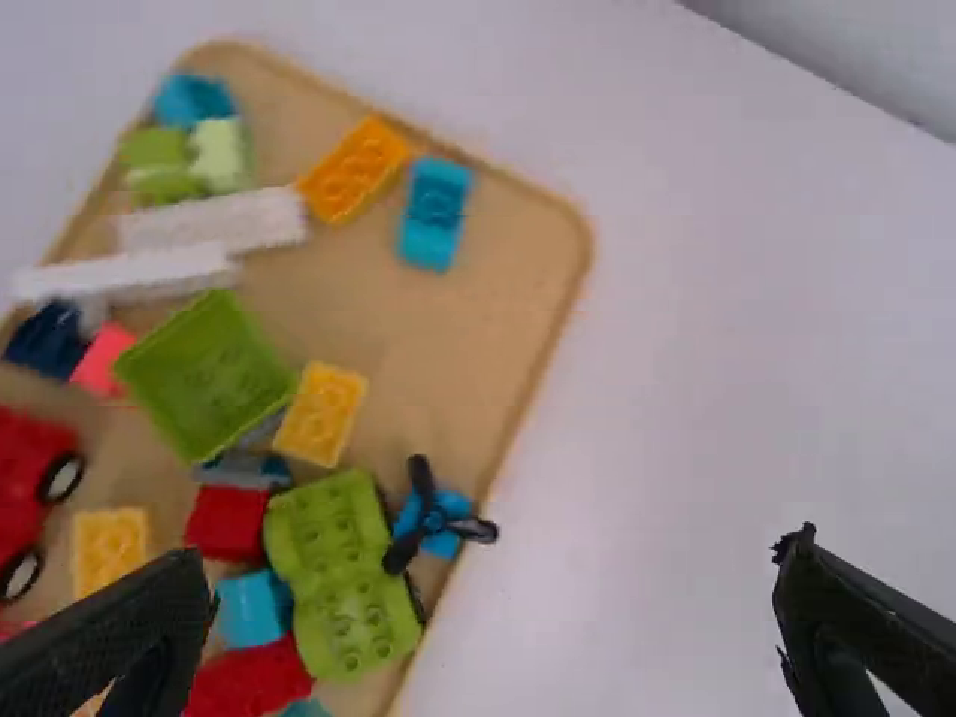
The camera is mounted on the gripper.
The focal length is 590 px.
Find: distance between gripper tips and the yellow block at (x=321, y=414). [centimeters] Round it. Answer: 22 centimeters
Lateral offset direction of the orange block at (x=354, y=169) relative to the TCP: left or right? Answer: left
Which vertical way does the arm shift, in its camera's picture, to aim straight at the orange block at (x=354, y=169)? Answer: up
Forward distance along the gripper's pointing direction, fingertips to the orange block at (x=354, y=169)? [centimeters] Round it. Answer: 27 centimeters
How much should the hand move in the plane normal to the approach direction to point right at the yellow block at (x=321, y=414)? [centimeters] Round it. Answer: left: 9 centimeters, down: 8 centimeters
